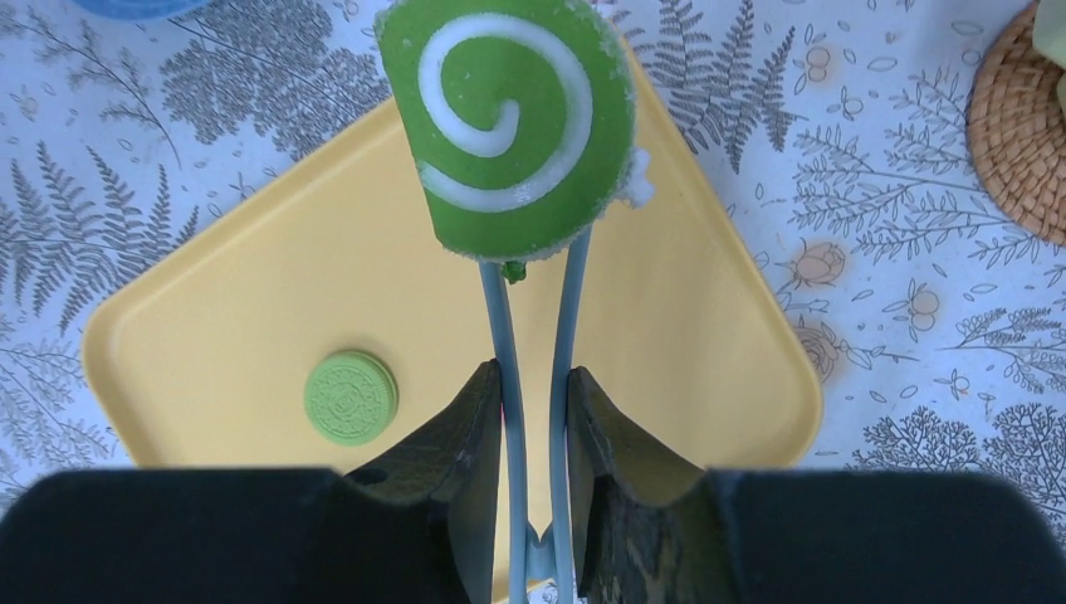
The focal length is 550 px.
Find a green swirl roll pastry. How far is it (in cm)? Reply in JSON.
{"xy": [504, 68], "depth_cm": 10.5}
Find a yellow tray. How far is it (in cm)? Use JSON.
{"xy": [316, 276], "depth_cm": 26.0}
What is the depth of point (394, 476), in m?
0.073
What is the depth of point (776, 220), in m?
0.228
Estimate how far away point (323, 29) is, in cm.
25.1
